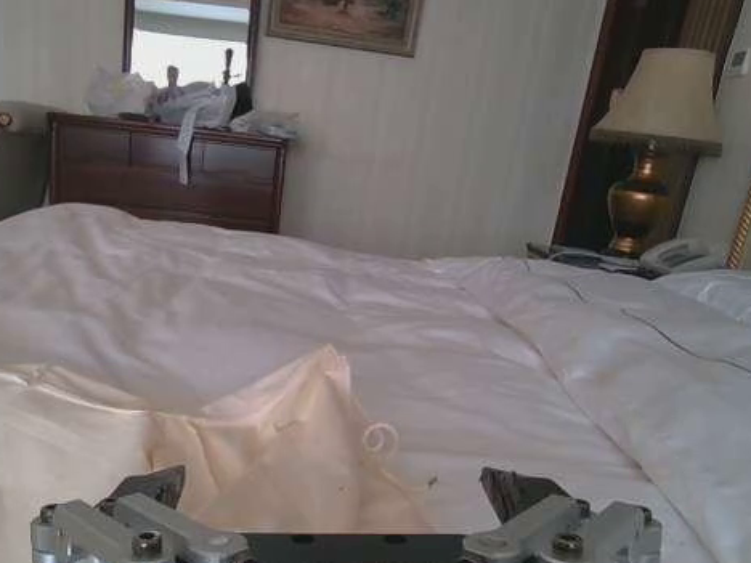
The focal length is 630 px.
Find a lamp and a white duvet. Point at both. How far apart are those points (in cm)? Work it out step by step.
Lamp: at (661, 113), depth ≈ 210.6 cm
White duvet: at (605, 385), depth ≈ 72.3 cm
Difference across the image ≈ 118.2 cm
Depth difference = 210.6 − 72.3 = 138.3 cm
Straight-line distance = √(difference across the image² + depth difference²) = √(118.2² + 138.3²) = 181.9 cm
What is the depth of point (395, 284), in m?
1.33
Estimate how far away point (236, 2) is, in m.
3.29
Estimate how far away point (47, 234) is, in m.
1.30
